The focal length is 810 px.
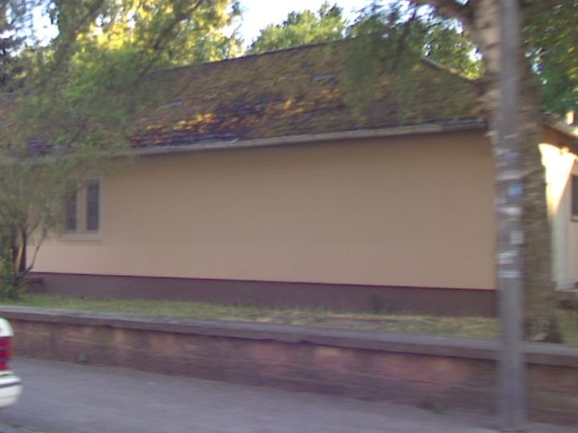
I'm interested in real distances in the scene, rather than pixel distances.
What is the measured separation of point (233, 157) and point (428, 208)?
4.15 meters

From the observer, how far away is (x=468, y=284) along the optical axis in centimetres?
1485

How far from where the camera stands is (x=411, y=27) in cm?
1163

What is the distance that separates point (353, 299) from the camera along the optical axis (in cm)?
1588

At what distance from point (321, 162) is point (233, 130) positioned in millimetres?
2123

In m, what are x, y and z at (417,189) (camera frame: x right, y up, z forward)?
(2.20, 0.47, 15.33)

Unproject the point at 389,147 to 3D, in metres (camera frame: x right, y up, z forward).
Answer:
(1.76, 1.22, 15.58)

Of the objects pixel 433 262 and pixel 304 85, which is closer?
pixel 433 262

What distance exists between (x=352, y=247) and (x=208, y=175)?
11.5ft

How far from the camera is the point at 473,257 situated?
14.8 m

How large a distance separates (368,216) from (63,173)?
6209 mm

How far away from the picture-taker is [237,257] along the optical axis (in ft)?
55.8

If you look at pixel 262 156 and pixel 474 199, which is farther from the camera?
pixel 262 156

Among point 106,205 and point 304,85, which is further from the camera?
point 106,205

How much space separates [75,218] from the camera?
19.1 meters

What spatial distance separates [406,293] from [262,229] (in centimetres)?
310

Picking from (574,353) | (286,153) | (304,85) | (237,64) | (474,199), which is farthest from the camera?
(237,64)

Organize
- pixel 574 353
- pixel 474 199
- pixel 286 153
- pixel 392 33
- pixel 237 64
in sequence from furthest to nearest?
1. pixel 237 64
2. pixel 286 153
3. pixel 474 199
4. pixel 392 33
5. pixel 574 353

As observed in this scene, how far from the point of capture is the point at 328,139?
15.4 meters

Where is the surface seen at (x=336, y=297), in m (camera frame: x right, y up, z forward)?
(0.85, -1.48, 16.01)

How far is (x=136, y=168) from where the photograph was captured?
1620 cm

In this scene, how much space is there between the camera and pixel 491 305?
1470cm

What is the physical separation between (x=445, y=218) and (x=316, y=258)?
2506 mm
